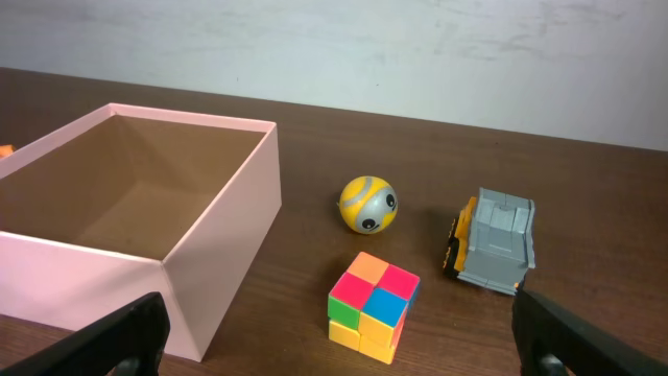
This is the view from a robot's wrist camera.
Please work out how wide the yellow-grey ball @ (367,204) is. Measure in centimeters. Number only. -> 5.8
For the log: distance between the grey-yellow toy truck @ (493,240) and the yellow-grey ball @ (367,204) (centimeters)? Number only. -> 11.1
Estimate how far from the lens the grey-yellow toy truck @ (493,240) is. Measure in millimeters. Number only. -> 265
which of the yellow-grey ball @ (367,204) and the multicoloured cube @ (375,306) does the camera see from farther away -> yellow-grey ball
